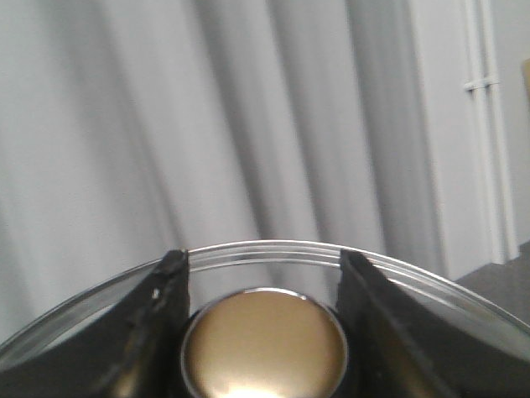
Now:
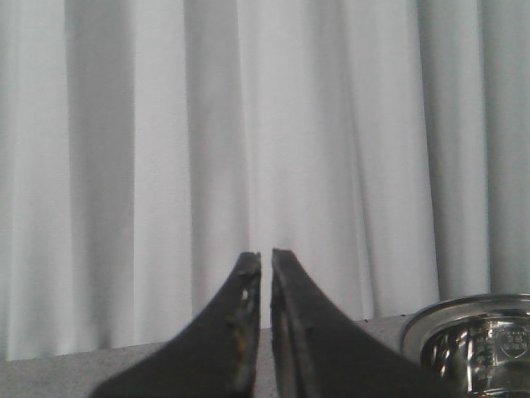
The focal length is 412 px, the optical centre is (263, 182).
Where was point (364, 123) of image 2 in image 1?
[171, 181]
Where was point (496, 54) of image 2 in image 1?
[305, 84]
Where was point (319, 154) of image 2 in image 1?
[117, 234]
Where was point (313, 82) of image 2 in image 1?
[91, 144]
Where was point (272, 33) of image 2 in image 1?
[16, 83]
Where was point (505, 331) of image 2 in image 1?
out of view
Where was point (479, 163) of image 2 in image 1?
[304, 204]
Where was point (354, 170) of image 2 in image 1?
[168, 239]
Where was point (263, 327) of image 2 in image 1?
moved
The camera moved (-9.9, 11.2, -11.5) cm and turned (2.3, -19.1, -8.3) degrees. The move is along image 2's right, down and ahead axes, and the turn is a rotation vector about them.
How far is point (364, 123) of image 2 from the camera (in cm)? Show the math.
Same point in image 1: (171, 181)
Lens distortion: small
With the camera's turn undone = (171, 181) rotated by (-2.3, 19.1, 8.3) degrees = (309, 194)
Disparity in y = 194 − 123 = 71 px
Pixels from centre = 194 − 182 = 12 px
Depth = (focal length × move down − pixels from centre × move ahead) ÷ disparity = (412 × 11.2 − 12 × (-11.5)) ÷ 71 = (4614.4 − (-138)) ÷ 71 = 4752.4 ÷ 71 = 66.9 cm
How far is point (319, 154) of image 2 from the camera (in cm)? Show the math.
Same point in image 1: (117, 234)
Lens distortion: small
With the camera's turn undone = (117, 234) rotated by (-2.3, 19.1, 8.3) degrees = (253, 237)
Disparity in y = 237 − 154 = 83 px
Pixels from centre = 237 − 182 = 55 px
Depth = (focal length × move down − pixels from centre × move ahead) ÷ disparity = (412 × 11.2 − 55 × (-11.5)) ÷ 83 = (4614.4 − (-632.5)) ÷ 83 = 5246.9 ÷ 83 = 63.2 cm
